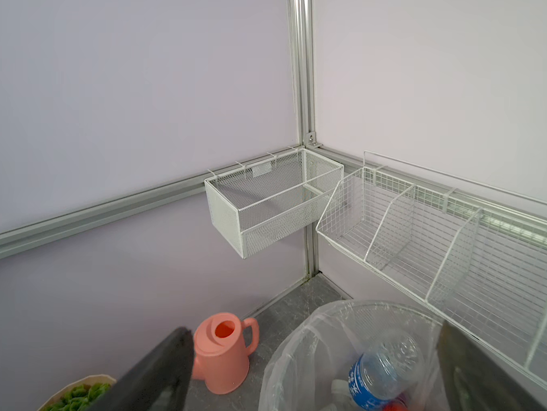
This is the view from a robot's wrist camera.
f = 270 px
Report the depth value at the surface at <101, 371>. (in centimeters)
~63.4 centimeters
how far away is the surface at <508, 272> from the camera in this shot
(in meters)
~0.386 meters
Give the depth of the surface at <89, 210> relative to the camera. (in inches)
~19.9 inches
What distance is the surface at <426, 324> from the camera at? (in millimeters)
~361 millimeters
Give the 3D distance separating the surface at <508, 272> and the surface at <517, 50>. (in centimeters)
~30.8 centimeters
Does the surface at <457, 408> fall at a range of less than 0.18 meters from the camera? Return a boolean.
true
